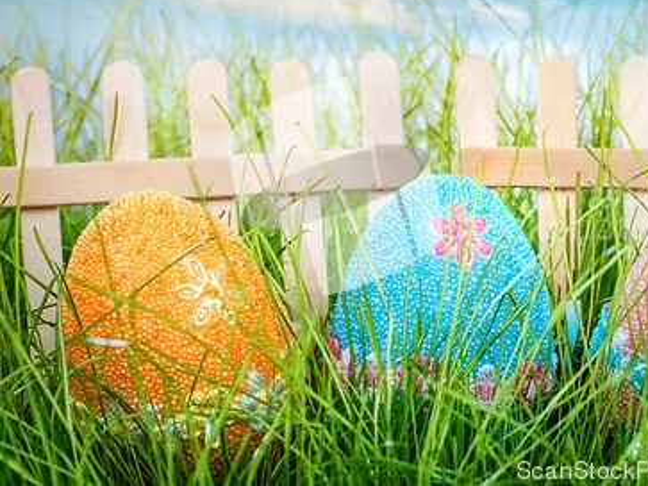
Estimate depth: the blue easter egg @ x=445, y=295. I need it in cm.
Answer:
Looks like 40.3 cm.
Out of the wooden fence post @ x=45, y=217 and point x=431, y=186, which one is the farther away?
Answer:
Farther: the wooden fence post @ x=45, y=217
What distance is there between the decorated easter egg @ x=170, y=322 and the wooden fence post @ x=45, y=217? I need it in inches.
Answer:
~5.9 in
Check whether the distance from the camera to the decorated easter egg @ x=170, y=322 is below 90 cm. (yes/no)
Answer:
yes
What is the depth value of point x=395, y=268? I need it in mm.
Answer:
Roughly 415 mm from the viewpoint.
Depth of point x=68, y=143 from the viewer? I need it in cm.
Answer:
Around 55.0 cm.
